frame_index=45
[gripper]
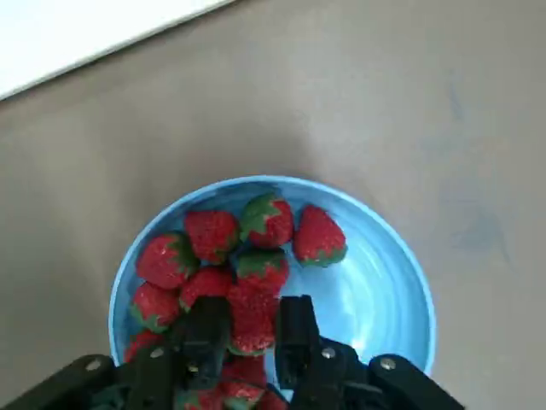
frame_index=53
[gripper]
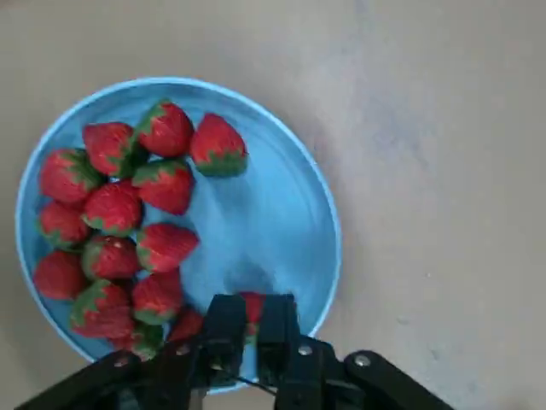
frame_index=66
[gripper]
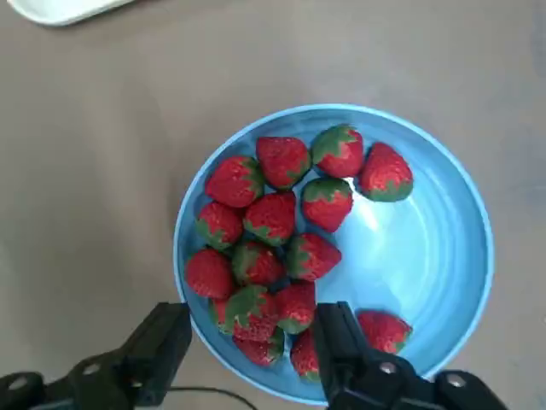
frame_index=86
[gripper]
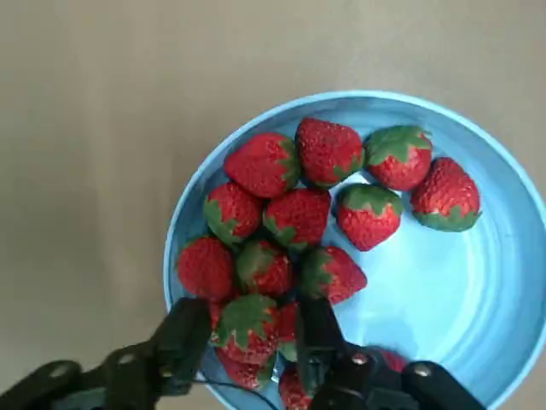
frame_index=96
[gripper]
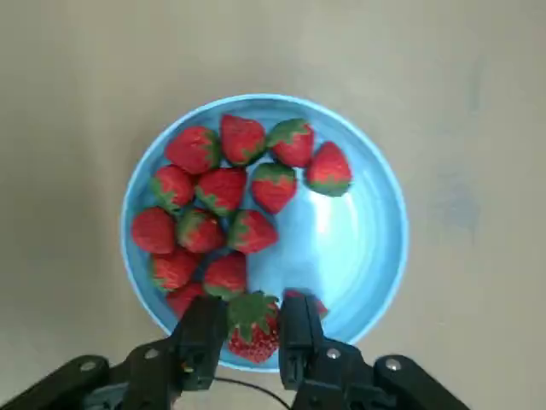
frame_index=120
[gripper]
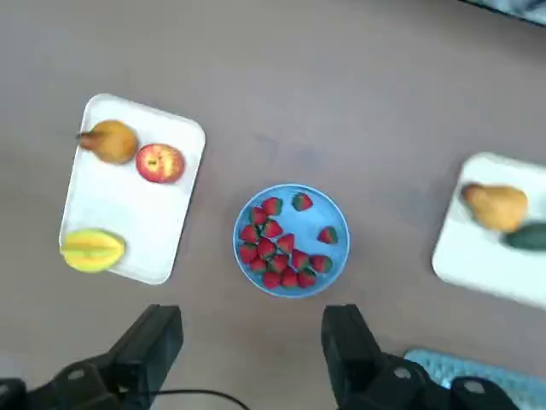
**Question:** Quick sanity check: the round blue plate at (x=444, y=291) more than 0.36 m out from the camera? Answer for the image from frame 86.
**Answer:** No.

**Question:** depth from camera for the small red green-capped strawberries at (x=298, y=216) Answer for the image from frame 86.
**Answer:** Roughly 0.158 m from the viewpoint.

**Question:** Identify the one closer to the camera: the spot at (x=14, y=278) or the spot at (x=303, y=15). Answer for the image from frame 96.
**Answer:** Going with the spot at (x=303, y=15).

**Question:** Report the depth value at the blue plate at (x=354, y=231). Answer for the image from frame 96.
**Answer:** Looks like 0.242 m.

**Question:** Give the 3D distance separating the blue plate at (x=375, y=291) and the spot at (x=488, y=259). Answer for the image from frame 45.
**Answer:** 0.076 m or so.

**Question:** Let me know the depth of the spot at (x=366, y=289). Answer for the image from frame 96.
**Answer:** Its depth is about 0.244 m.

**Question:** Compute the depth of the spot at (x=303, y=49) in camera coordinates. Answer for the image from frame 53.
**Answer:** Estimated at 0.192 m.

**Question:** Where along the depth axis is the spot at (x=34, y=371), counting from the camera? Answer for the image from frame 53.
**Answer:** The depth is 0.251 m.

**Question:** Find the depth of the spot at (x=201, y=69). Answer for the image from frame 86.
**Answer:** 0.180 m or so.

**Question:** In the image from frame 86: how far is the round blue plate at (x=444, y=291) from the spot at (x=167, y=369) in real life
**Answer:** approx 0.152 m

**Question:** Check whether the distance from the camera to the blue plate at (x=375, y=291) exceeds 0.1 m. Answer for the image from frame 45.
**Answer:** Yes.

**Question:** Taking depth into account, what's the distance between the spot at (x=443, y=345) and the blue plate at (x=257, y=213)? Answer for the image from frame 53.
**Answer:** They're about 0.159 m apart.

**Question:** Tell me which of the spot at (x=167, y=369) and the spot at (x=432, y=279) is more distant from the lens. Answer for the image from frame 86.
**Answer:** My answer is the spot at (x=432, y=279).

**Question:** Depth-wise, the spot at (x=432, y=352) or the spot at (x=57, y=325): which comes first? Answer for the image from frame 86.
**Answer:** The closer one is the spot at (x=432, y=352).

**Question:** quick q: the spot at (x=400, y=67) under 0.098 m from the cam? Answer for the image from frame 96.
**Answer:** No.

